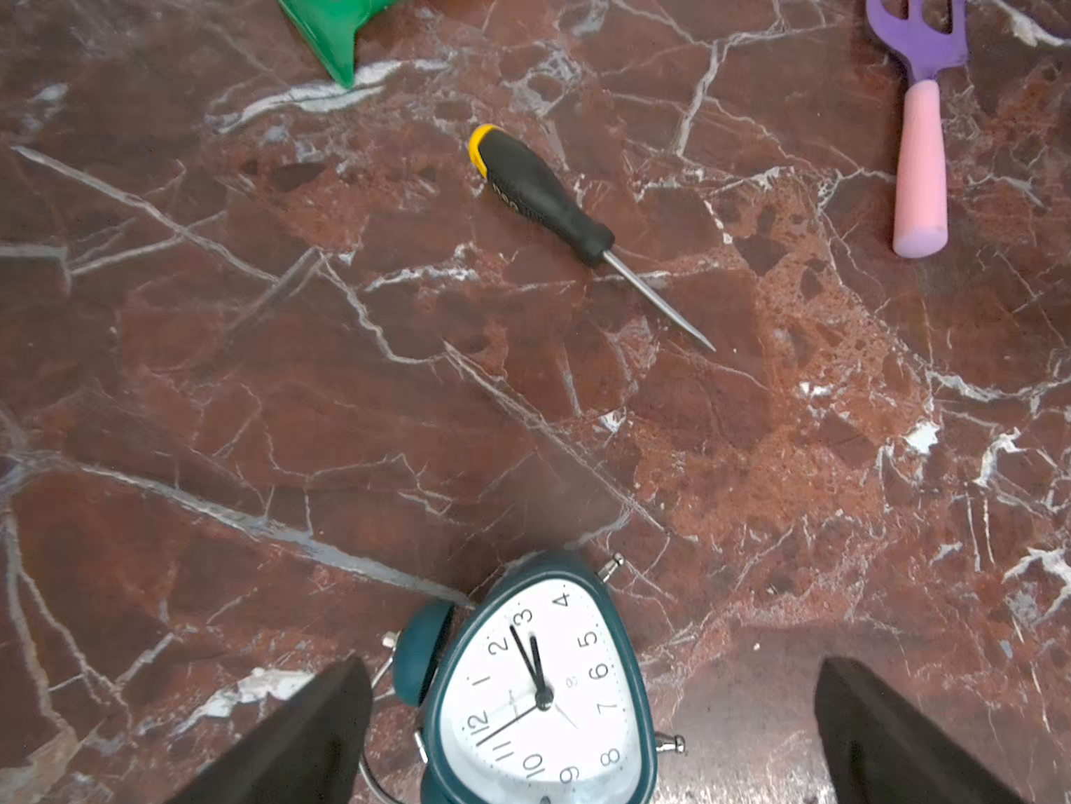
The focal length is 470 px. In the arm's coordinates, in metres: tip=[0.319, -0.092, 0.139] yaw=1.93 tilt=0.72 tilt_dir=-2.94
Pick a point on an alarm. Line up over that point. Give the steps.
Alarm: pixel (539, 699)
Spot straight below the gripper: (563, 621)
Error right in the image ~ -0.008 m
Error up in the image ~ -0.025 m
Image right, in the arm's axes = (cos(yaw), sin(yaw)) = (cos(1.93), sin(1.93)) = (-0.352, 0.936)
Image up, in the arm's axes = (-sin(yaw), cos(yaw)) = (-0.936, -0.352)
Move = error right * image right + error up * image up = -0.008 * (-0.352, 0.936) + (-0.025) * (-0.936, -0.352) = (0.026, 0.001) m
Goal = tip + move = (0.319, -0.092) + (0.026, 0.001) = (0.345, -0.091) m
Distance to move = sqrt(0.026**2 + 0.001**2) = 0.026 m
Already lined up (within 0.02 m)? 0.026 >= 0.02, so no
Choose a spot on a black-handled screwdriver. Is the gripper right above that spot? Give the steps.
Black-handled screwdriver: pixel (539, 193)
Spot straight below the gripper: (563, 621)
Error right in the image ~ -0.011 m
Error up in the image ~ 0.184 m
Image right, in the arm's axes = (cos(yaw), sin(yaw)) = (cos(1.93), sin(1.93)) = (-0.352, 0.936)
Image up, in the arm's axes = (-sin(yaw), cos(yaw)) = (-0.936, -0.352)
Move = error right * image right + error up * image up = -0.011 * (-0.352, 0.936) + 0.184 * (-0.936, -0.352) = (-0.168, -0.075) m
Goal = tip + move = (0.319, -0.092) + (-0.168, -0.075) = (0.151, -0.167) m
Distance to move = sqrt((-0.168)**2 + (-0.075)**2) = 0.184 m
Lined up (within 0.02 m)? 0.184 >= 0.02, so no
